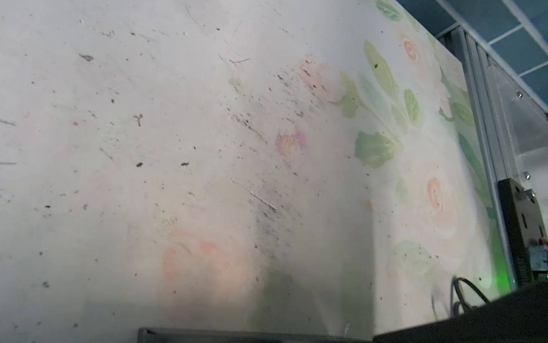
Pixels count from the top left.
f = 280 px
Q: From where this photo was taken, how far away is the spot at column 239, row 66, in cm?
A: around 17.0 cm
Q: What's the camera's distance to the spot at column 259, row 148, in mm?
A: around 159 mm
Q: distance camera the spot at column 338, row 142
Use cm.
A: around 20.6 cm
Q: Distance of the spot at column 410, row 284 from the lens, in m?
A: around 0.206 m
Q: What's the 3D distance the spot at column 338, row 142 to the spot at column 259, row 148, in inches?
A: around 2.7 in
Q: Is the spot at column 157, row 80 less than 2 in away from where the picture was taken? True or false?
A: false
